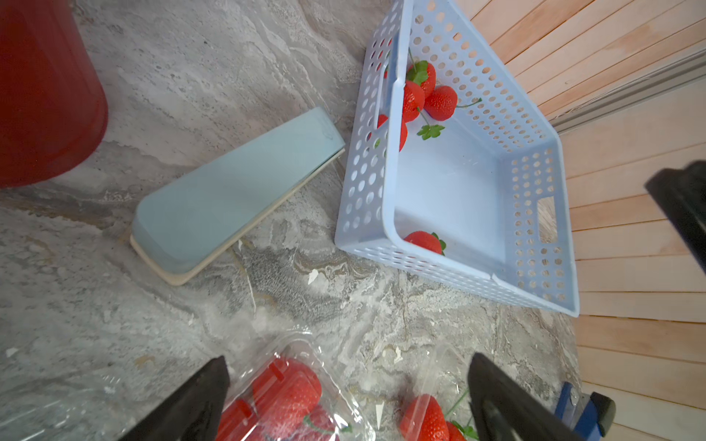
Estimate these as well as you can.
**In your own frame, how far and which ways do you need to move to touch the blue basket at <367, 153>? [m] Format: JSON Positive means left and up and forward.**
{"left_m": -0.017, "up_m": 0.045, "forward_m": 0.147}

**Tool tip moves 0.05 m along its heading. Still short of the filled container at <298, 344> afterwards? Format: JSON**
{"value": true}

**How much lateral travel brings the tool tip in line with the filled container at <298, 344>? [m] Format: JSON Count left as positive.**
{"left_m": 0.037}

